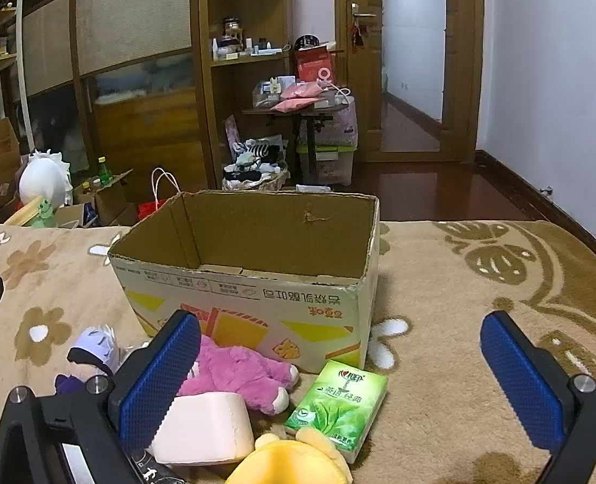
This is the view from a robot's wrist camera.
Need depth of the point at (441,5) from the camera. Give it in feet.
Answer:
Approximately 4.8 ft.
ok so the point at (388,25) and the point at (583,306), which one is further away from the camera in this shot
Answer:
It's the point at (388,25).
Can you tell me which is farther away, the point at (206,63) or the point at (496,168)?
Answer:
The point at (496,168) is further away.
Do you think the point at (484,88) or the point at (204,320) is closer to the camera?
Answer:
That would be the point at (204,320).
